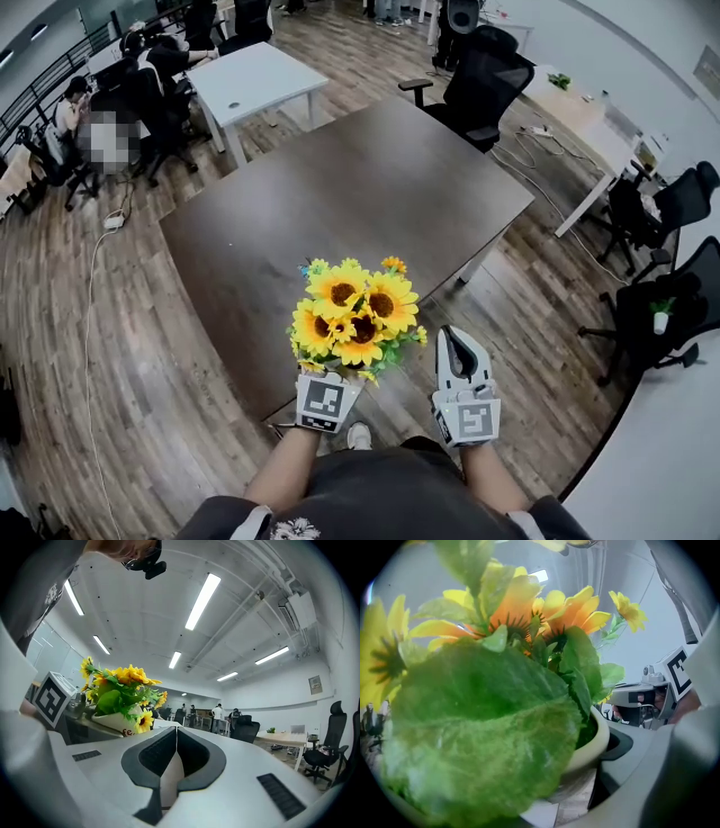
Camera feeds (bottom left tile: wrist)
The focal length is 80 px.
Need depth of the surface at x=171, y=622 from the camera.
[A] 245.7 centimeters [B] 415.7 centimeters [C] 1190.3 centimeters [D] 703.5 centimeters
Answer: [A] 245.7 centimeters
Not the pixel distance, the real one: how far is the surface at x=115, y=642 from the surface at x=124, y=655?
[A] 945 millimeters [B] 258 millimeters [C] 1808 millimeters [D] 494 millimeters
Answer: [A] 945 millimeters
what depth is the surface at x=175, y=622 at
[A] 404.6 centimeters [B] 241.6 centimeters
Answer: [B] 241.6 centimeters
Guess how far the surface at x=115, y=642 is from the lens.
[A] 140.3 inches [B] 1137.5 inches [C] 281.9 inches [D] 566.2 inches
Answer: [A] 140.3 inches
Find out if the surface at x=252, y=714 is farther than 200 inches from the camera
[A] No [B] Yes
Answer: [A] No
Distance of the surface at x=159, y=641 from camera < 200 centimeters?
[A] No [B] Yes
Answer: [A] No
